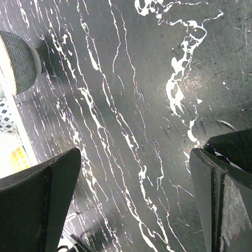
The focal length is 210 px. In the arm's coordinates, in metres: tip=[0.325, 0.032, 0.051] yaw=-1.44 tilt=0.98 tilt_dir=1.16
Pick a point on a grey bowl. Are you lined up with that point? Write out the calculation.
Grey bowl: pixel (20, 60)
Going straight down, the gripper lands at: (171, 136)
Error right in the image: about -0.307 m
Error up in the image: about 0.032 m
Image right, in the arm's axes = (cos(yaw), sin(yaw)) = (cos(-1.44), sin(-1.44)) = (0.130, -0.991)
Image up, in the arm's axes = (-sin(yaw), cos(yaw)) = (0.991, 0.130)
Move = error right * image right + error up * image up = -0.307 * (0.130, -0.991) + 0.032 * (0.991, 0.130) = (-0.008, 0.308) m
Target = tip + move = (0.325, 0.032) + (-0.008, 0.308) = (0.317, 0.340) m
Distance to move = sqrt((-0.008)^2 + 0.308^2) = 0.308 m
Lined up (within 0.02 m)? 0.308 >= 0.02, so no
